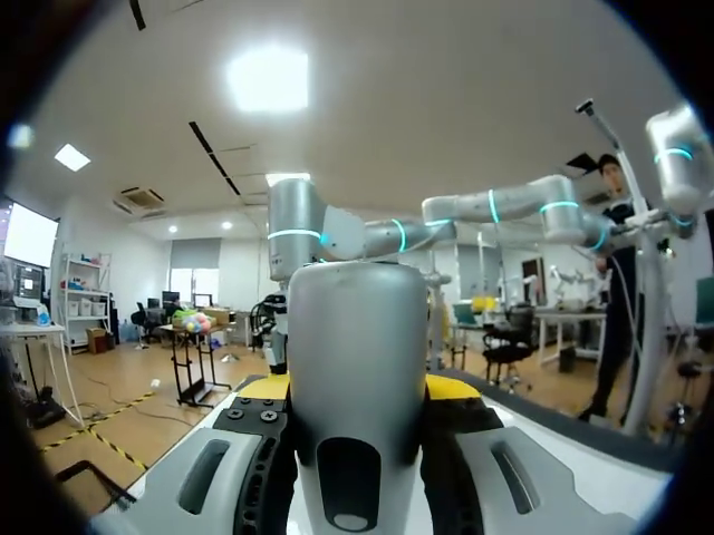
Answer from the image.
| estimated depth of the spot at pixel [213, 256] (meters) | 4.50 |
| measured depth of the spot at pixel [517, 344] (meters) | 2.08 |
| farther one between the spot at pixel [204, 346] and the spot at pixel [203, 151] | spot at pixel [204, 346] |
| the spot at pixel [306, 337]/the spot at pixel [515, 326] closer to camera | spot at pixel [306, 337] |
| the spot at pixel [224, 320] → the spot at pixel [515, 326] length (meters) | 3.08 |
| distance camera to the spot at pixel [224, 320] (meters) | 2.20 |
